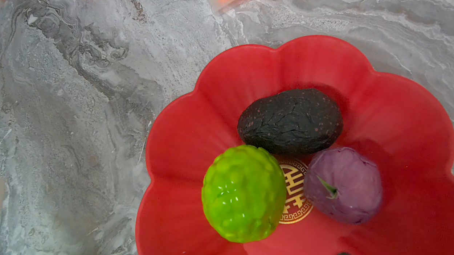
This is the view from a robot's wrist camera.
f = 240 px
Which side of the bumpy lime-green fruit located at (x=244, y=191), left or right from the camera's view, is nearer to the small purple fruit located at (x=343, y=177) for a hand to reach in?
right
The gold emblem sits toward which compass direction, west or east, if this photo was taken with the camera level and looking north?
east
